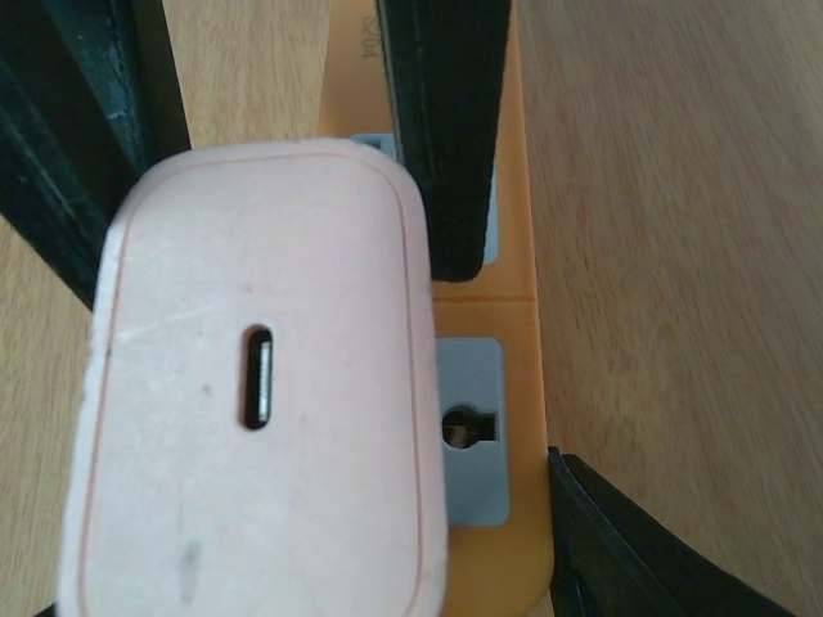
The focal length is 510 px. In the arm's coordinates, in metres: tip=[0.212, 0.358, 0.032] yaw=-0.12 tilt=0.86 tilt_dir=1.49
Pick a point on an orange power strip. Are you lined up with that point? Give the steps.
Orange power strip: pixel (502, 566)
Going straight down, the gripper lands at: (411, 483)
Offset right in the picture ≈ 0.015 m
Offset up in the picture ≈ -0.012 m
Picture right, in the arm's axes = (cos(yaw), sin(yaw)) = (cos(-0.12), sin(-0.12)) = (0.993, -0.120)
Picture up, in the arm's axes = (-sin(yaw), cos(yaw)) = (0.120, 0.993)
Move = offset right × picture right + offset up × picture up = 0.015 × (0.993, -0.120) + (-0.012) × (0.120, 0.993) = (0.013, -0.014) m
Goal = tip + move = (0.212, 0.358) + (0.013, -0.014) = (0.225, 0.344) m
Length of the move = √(0.013² + (-0.014)²) = 0.019 m
Lined up (within 0.02 m)? 0.019 < 0.02, so yes
